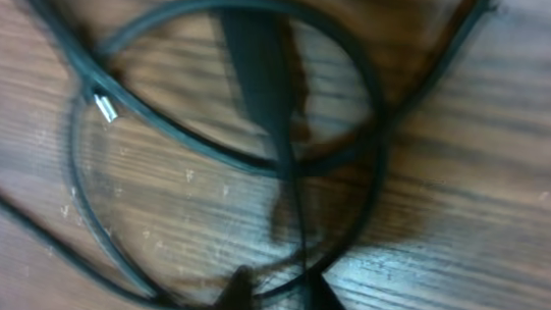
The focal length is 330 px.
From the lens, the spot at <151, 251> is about 13 centimeters away.
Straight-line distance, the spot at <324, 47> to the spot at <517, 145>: 5 centimeters.
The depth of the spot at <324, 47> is 8 centimeters.
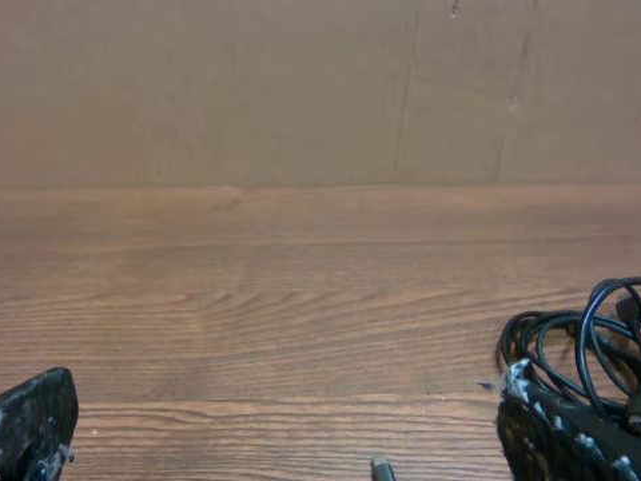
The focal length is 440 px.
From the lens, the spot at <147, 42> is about 52 centimeters away.
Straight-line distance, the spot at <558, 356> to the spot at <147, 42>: 55 centimeters.
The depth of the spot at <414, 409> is 29 centimeters.
